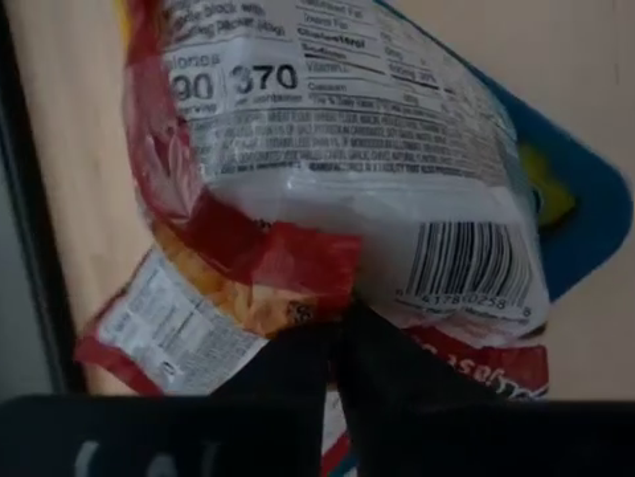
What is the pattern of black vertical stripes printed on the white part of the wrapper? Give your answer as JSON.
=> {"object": "barcode"}
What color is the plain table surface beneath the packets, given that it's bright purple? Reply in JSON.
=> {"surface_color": "light tan", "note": "The surface is not bright purple."}
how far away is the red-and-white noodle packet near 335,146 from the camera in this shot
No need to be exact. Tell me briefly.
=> I'd say 9 centimetres.
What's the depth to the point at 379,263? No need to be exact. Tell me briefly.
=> 9 centimetres from the camera.
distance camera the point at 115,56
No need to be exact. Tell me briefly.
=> Approximately 28 centimetres.
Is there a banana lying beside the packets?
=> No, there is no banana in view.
